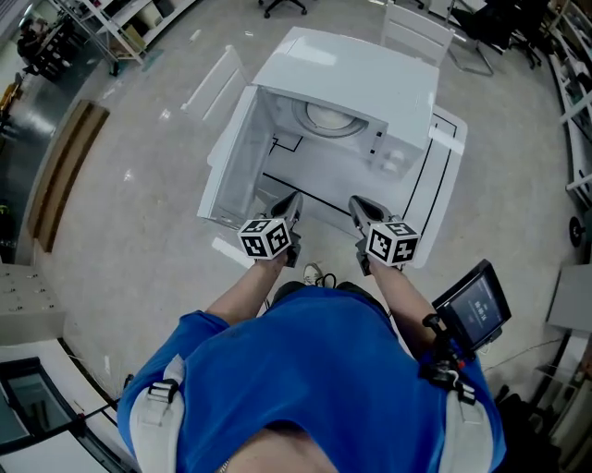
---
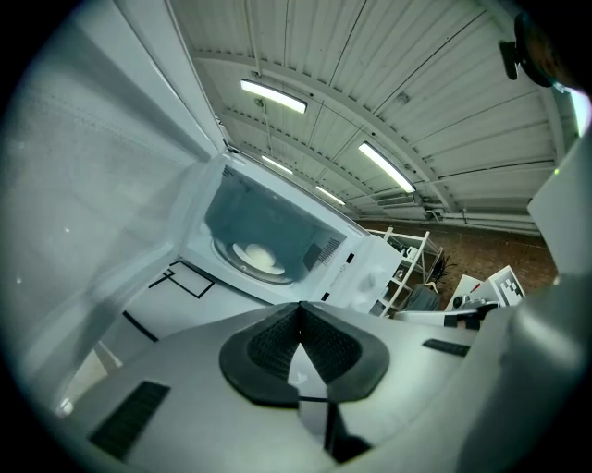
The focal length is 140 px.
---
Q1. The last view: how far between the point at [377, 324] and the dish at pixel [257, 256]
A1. 12.3 in.

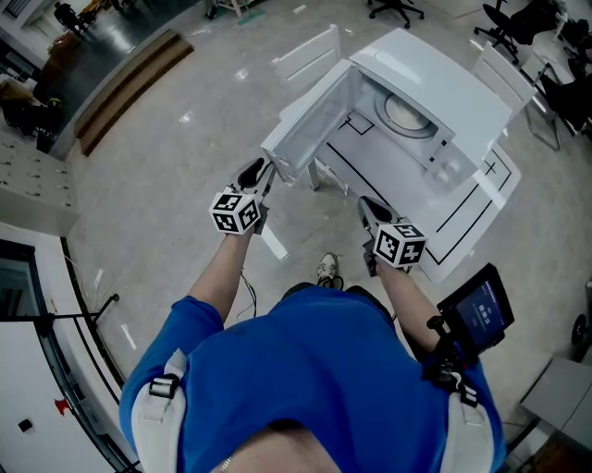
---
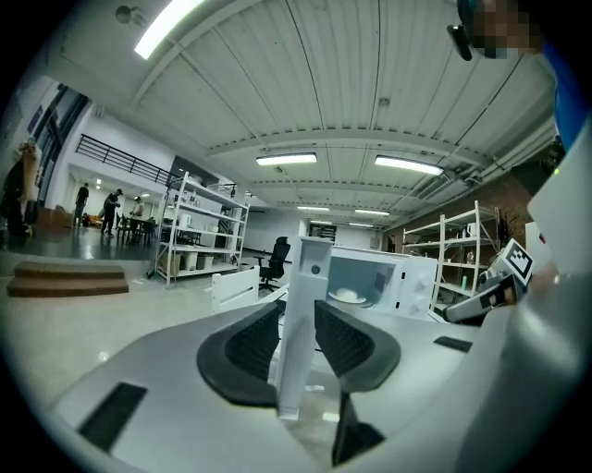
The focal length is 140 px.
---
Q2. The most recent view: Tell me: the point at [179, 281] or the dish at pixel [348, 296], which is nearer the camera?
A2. The dish at pixel [348, 296].

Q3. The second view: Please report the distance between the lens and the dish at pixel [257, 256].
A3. 13.4 in.

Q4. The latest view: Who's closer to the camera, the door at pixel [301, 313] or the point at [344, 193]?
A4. The door at pixel [301, 313].

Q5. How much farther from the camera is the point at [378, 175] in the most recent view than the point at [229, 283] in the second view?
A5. 104.6 in.

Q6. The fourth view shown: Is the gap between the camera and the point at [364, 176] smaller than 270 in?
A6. Yes.

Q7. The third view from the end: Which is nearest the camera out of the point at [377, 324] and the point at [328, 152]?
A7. The point at [377, 324].

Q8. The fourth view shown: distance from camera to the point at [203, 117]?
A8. 66.3 in.

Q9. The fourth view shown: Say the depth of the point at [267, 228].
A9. 195.9 in.

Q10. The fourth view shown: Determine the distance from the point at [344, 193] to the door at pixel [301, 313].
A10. 179.3 in.

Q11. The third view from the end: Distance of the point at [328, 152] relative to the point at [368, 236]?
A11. 136.9 in.

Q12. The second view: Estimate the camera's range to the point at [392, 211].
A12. 133.9 in.

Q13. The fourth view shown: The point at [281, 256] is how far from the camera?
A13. 106.5 in.

